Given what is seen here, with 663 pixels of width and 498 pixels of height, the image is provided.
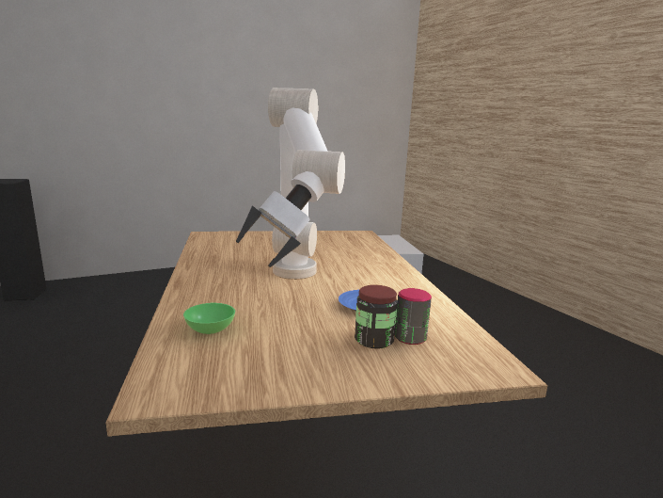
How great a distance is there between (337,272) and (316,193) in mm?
402

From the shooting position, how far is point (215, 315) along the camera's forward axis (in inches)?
42.15

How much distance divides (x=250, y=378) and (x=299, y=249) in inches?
22.88

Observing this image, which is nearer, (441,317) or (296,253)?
(441,317)

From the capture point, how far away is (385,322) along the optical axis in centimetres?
95.3

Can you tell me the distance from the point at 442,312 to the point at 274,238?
54.3cm

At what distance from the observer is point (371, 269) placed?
1.500m

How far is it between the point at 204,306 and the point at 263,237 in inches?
31.53

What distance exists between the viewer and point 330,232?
6.467ft

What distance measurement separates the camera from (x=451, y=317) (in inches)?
45.18

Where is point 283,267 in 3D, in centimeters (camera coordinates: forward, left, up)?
(137.7, 14.7, -5.8)

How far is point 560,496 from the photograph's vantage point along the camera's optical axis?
152.1 cm

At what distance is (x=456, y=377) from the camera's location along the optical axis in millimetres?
874

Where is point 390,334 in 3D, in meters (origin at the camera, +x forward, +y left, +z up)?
(0.972, -0.129, -0.187)

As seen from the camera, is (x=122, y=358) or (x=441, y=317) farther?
(x=122, y=358)

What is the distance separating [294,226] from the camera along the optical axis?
108.6 centimetres

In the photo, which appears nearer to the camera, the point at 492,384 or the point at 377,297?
the point at 492,384
